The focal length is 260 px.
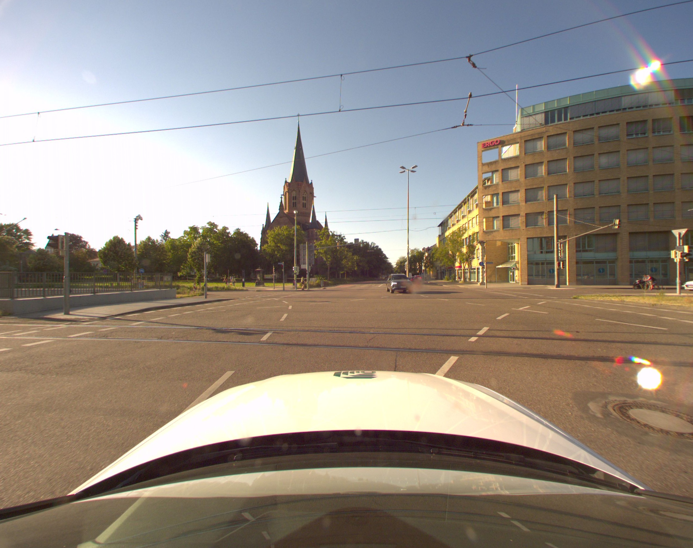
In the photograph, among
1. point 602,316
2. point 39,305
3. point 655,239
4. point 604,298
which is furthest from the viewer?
point 655,239

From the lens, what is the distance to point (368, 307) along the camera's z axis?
12.0m

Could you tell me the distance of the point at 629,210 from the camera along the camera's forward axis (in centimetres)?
3339

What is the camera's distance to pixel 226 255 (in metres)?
72.0

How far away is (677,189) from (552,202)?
13.2 metres

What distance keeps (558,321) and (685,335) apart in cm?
239

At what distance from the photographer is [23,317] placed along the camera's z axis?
410 inches

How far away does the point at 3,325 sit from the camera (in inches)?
352

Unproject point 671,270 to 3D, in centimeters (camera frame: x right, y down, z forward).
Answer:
(4033, -22, 3263)

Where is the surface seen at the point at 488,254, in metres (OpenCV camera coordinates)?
(25.89, -3.27, 49.13)

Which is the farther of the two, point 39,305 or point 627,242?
point 627,242

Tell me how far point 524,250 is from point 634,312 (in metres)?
32.3

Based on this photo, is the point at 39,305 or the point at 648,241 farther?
the point at 648,241

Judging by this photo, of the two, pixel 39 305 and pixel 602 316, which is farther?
pixel 39 305

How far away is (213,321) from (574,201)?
45.0m

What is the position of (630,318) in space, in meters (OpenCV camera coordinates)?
(8.84, 1.43, 8.22)

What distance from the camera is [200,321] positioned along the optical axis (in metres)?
8.93

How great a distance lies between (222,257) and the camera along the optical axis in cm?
7342

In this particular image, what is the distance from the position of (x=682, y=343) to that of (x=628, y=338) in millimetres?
801

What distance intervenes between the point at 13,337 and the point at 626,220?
5233 cm

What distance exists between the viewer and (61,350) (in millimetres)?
5706

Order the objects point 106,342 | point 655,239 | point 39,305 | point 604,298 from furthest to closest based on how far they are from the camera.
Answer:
point 655,239 > point 604,298 > point 39,305 > point 106,342

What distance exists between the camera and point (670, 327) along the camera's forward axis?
22.8ft
